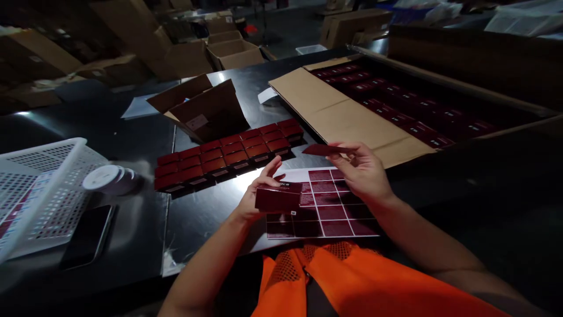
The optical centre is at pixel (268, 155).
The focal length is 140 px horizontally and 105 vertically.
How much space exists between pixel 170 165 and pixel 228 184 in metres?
0.175

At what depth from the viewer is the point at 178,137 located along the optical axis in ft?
1.803

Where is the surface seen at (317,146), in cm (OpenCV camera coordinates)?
(7.5, -1.9, 21.4)

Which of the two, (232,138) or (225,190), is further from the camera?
(232,138)

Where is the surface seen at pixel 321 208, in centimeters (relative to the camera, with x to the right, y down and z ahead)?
(12.8, 16.8, 33.4)

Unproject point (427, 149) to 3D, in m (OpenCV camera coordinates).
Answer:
(0.338, -0.018, 0.294)

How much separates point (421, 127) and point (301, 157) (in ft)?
1.180

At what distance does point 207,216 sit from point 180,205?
9.1 cm

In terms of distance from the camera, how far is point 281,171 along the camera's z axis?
401 mm

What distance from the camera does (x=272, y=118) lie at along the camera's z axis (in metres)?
0.574

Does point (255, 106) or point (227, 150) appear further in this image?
point (255, 106)

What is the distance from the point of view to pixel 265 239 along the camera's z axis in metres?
0.299

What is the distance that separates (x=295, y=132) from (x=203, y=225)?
16.00 inches

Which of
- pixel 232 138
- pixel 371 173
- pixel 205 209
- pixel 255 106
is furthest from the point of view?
pixel 255 106

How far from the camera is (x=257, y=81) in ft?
2.470

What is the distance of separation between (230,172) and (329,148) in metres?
0.289

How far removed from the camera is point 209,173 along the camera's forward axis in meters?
0.381

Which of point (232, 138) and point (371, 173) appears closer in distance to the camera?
point (371, 173)

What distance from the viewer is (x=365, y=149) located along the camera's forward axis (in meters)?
0.204

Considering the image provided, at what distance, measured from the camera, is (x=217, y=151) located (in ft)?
1.312

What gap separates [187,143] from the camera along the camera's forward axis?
52.8cm

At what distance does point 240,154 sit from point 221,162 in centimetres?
6.0

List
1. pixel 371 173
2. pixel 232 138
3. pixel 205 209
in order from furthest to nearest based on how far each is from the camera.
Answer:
pixel 232 138 > pixel 205 209 > pixel 371 173
